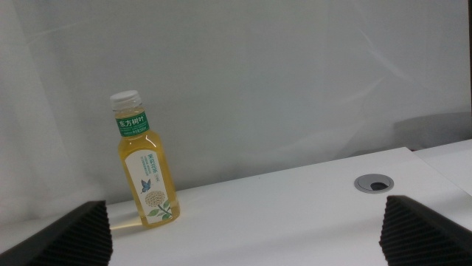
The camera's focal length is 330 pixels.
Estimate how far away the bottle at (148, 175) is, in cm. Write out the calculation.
Physical size: about 21.2 cm
Edge pixels: (122, 92), (163, 223)
Apparent size = sqrt((163 - 122)^2 + (223 - 92)^2) = 137 px
Depth = focal length * physical size / apparent size = 330 * 21.2 / 137 = 51.1 cm
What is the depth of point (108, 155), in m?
0.611
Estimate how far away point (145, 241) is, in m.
0.502
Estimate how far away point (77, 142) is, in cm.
59.6
